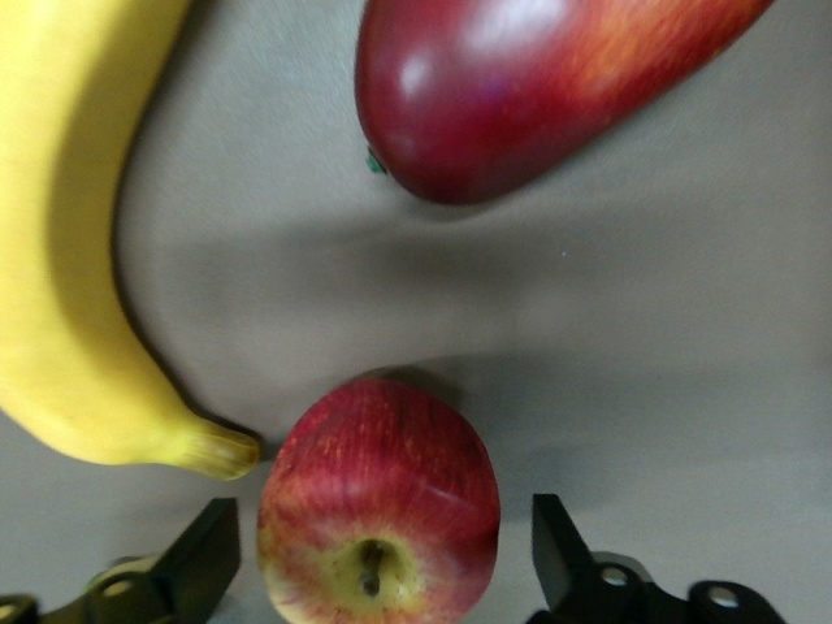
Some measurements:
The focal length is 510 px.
Operator: How distant is the banana seen at [82, 61] from the gripper fingertips (cm)? Leave out the unit.
Robot: 14.8
Operator: How distant is the apple seen at [380, 514] from the gripper fingertips (cm)? Leave out the unit.
Robot: 4.3
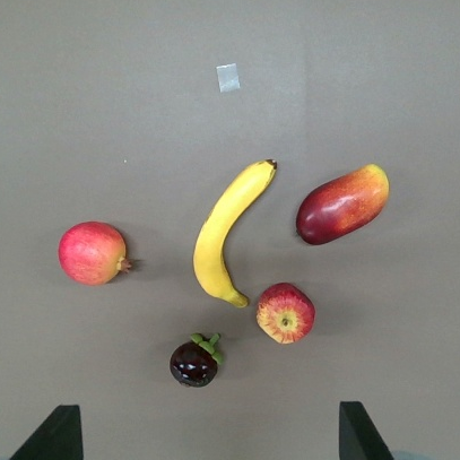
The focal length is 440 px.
Operator: How distant is the banana seen at [251, 183] from the gripper fingertips (cm)? Leave out the unit.
Robot: 37.6
Operator: How distant is the apple seen at [286, 311] from the gripper fingertips (cm)? Leave out the unit.
Robot: 35.8
